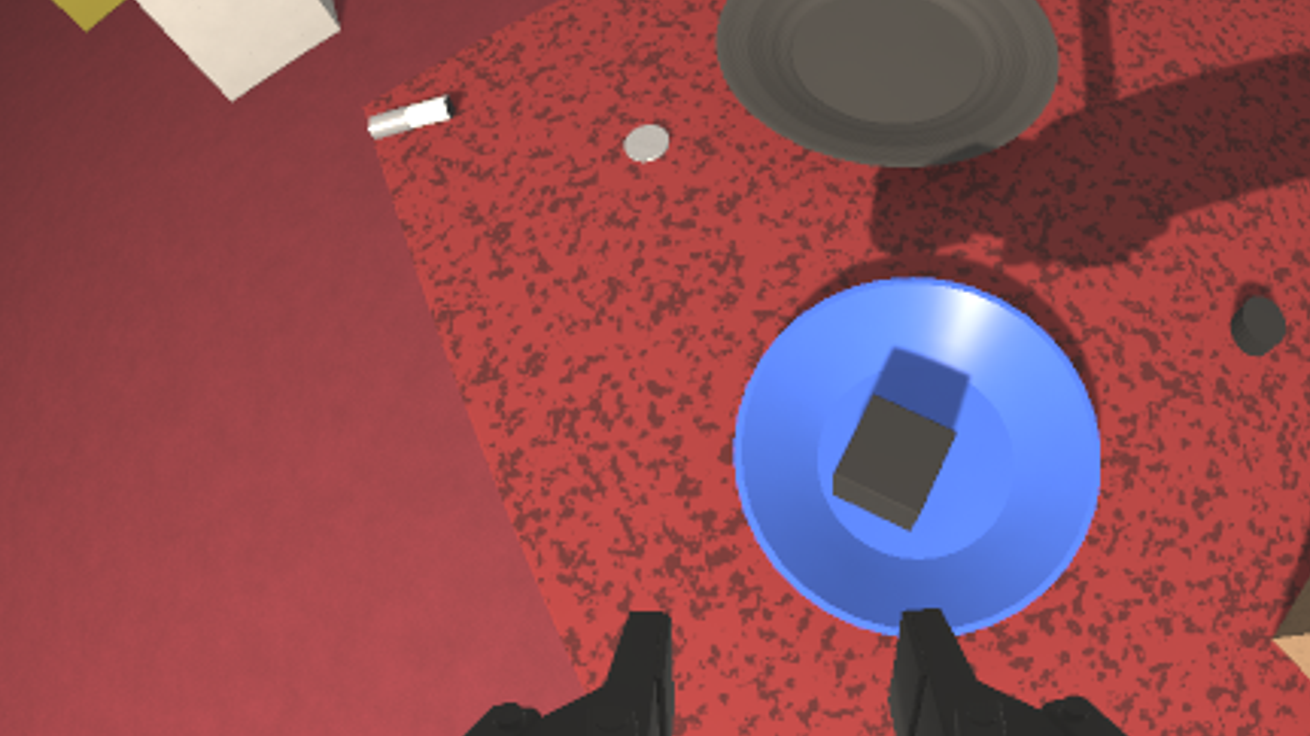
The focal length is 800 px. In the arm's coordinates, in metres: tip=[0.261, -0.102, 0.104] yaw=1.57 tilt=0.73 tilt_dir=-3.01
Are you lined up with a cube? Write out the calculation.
Cube: at (892, 463)
Spot straight below the gripper: (806, 667)
Gap right in the picture ≈ 0.033 m
Gap up in the picture ≈ 0.073 m
Picture right, in the arm's axes = (cos(yaw), sin(yaw)) = (cos(1.57), sin(1.57)) = (0.001, 1.000)
Picture up, in the arm's axes = (-sin(yaw), cos(yaw)) = (-1.000, 0.001)
Move = gap right × picture right + gap up × picture up = 0.033 × (0.001, 1.000) + 0.073 × (-1.000, 0.001) = (-0.073, 0.033) m
Goal = tip + move = (0.261, -0.102) + (-0.073, 0.033) = (0.188, -0.069) m
Length of the move = √((-0.073)² + 0.033²) = 0.080 m
Lined up (within 0.02 m)? 0.080 ≥ 0.02, so no
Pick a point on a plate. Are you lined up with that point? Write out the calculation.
Plate: at (986, 488)
Spot straight below the gripper: (806, 667)
Gap right in the picture ≈ 0.075 m
Gap up in the picture ≈ 0.070 m
Picture right, in the arm's axes = (cos(yaw), sin(yaw)) = (cos(1.57), sin(1.57)) = (0.001, 1.000)
Picture up, in the arm's axes = (-sin(yaw), cos(yaw)) = (-1.000, 0.001)
Move = gap right × picture right + gap up × picture up = 0.075 × (0.001, 1.000) + 0.070 × (-1.000, 0.001) = (-0.070, 0.075) m
Goal = tip + move = (0.261, -0.102) + (-0.070, 0.075) = (0.191, -0.027) m
Length of the move = √((-0.070)² + 0.075²) = 0.103 m
Lined up (within 0.02 m)? 0.103 ≥ 0.02, so no
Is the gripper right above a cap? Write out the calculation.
Cap: at (1256, 326)
Spot straight below the gripper: (806, 667)
Gap right in the picture ≈ 0.214 m
Gap up in the picture ≈ 0.138 m
Picture right, in the arm's axes = (cos(yaw), sin(yaw)) = (cos(1.57), sin(1.57)) = (0.001, 1.000)
Picture up, in the arm's axes = (-sin(yaw), cos(yaw)) = (-1.000, 0.001)
Move = gap right × picture right + gap up × picture up = 0.214 × (0.001, 1.000) + 0.138 × (-1.000, 0.001) = (-0.138, 0.214) m
Goal = tip + move = (0.261, -0.102) + (-0.138, 0.214) = (0.123, 0.112) m
Length of the move = √((-0.138)² + 0.214²) = 0.255 m
Lined up (within 0.02 m)? 0.255 ≥ 0.02, so no
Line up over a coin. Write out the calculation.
Coin: at (645, 144)
Spot straight below the gripper: (806, 667)
Gap right in the picture ≈ -0.074 m
Gap up in the picture ≈ 0.254 m
Picture right, in the arm's axes = (cos(yaw), sin(yaw)) = (cos(1.57), sin(1.57)) = (0.001, 1.000)
Picture up, in the arm's axes = (-sin(yaw), cos(yaw)) = (-1.000, 0.001)
Move = gap right × picture right + gap up × picture up = -0.074 × (0.001, 1.000) + 0.254 × (-1.000, 0.001) = (-0.254, -0.074) m
Goal = tip + move = (0.261, -0.102) + (-0.254, -0.074) = (0.007, -0.176) m
Length of the move = √((-0.254)² + (-0.074)²) = 0.265 m
Lined up before moving (within 0.02 m)? 0.265 ≥ 0.02, so no
